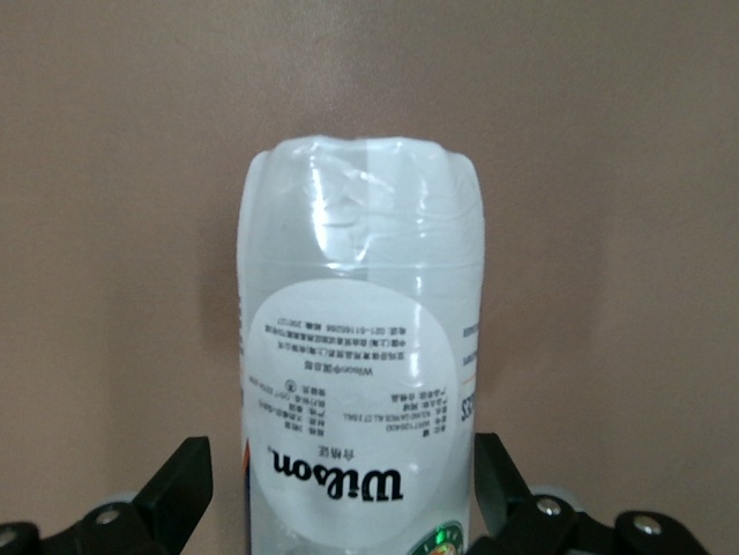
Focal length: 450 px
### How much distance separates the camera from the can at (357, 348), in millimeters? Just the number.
110

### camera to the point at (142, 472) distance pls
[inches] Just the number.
7.5

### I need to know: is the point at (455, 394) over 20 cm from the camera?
nope

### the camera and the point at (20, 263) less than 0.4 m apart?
yep

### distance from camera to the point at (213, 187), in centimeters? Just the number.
17.7

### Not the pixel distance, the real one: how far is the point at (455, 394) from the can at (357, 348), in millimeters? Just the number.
31

